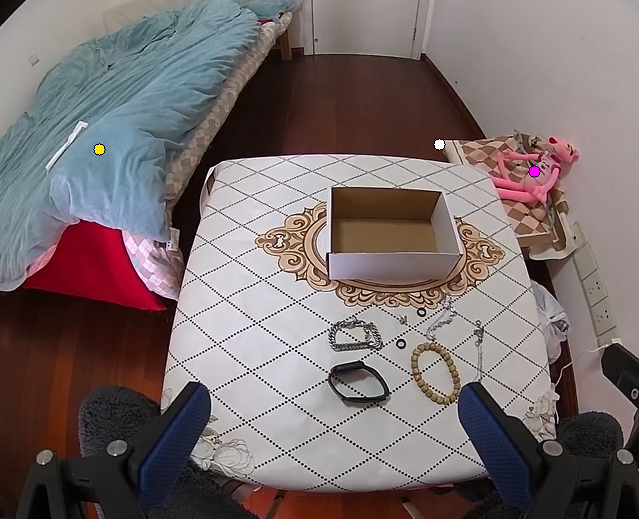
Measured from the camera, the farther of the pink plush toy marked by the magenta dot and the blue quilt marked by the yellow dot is the pink plush toy.
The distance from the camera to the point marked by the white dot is 134.7 centimetres.
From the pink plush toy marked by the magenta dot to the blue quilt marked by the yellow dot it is 115.1 centimetres.
